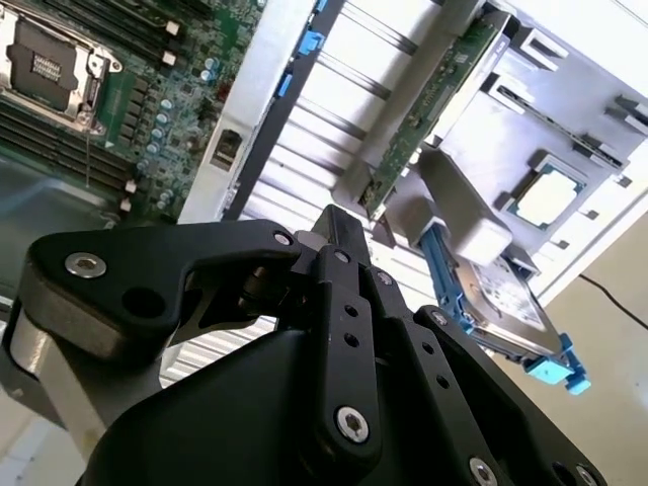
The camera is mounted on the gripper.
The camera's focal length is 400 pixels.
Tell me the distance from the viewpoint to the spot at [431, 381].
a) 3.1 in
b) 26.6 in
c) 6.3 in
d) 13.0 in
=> a) 3.1 in
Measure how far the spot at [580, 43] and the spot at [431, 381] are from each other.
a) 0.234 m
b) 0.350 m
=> b) 0.350 m
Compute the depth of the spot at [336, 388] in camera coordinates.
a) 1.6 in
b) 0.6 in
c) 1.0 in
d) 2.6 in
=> d) 2.6 in
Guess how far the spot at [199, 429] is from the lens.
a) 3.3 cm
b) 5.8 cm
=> b) 5.8 cm
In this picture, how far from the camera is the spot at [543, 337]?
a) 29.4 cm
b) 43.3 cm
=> a) 29.4 cm
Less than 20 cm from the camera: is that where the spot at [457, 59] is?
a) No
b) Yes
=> a) No
